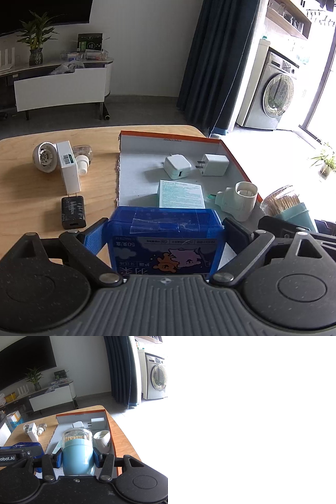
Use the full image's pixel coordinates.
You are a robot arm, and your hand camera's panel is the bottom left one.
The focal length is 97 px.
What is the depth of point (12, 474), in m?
0.05
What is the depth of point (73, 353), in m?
1.25
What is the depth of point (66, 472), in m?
0.10
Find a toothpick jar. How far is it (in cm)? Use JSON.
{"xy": [77, 449], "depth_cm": 10.7}
